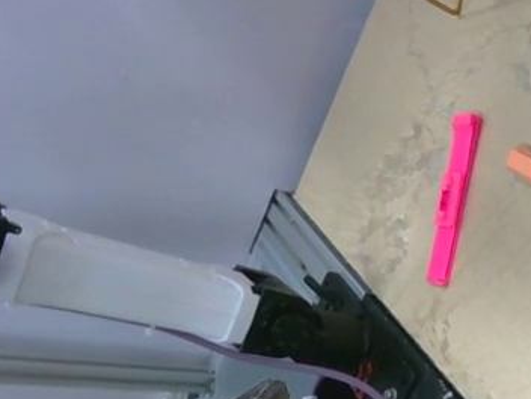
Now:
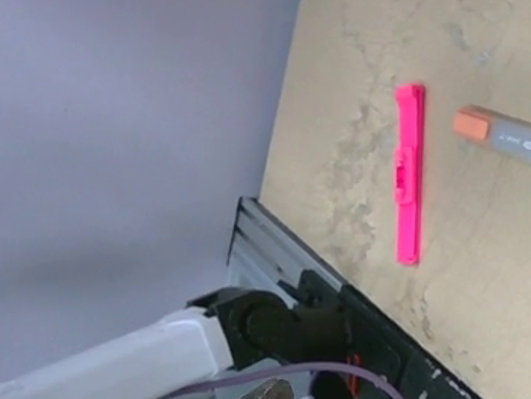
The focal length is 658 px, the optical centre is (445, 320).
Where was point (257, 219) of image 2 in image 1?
[288, 214]
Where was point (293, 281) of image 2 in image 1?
[317, 280]
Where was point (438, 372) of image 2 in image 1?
[449, 395]
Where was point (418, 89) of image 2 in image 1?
[476, 120]
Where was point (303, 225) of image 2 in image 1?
[335, 228]
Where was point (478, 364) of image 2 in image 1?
[492, 394]
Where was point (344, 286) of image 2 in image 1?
[368, 295]
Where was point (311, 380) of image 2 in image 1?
[317, 381]
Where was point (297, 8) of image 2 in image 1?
[366, 19]
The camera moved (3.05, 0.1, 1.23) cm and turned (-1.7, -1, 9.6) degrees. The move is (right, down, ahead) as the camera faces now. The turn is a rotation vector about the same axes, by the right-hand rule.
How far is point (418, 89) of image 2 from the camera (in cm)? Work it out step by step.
Same point in image 1: (476, 120)
Lens distortion: small
Corrected for the turn = (476, 120) rotated by (1.7, 1, -9.6) degrees = (452, 95)
Shift in x = 452 - 418 = 34 px
Pixels from centre = 452 - 445 = 7 px
Depth = (focal length × move right - pixels from centre × move ahead) / shift = (658 × 3.05 - 7 × 1.23) / 34 = (2006.9 - 8.61) / 34 = 1998.29 / 34 = 58.8 cm
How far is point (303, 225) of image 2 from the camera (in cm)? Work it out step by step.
Same point in image 1: (335, 228)
Lens distortion: small
Corrected for the turn = (335, 228) rotated by (1.7, 1, -9.6) degrees = (331, 227)
Shift in x = 331 - 303 = 28 px
Pixels from centre = 331 - 445 = -114 px
Depth = (focal length × move right - pixels from centre × move ahead) / shift = (658 × 3.05 - (-114) × 1.23) / 28 = (2006.9 - (-140.22)) / 28 = 2147.12 / 28 = 76.7 cm
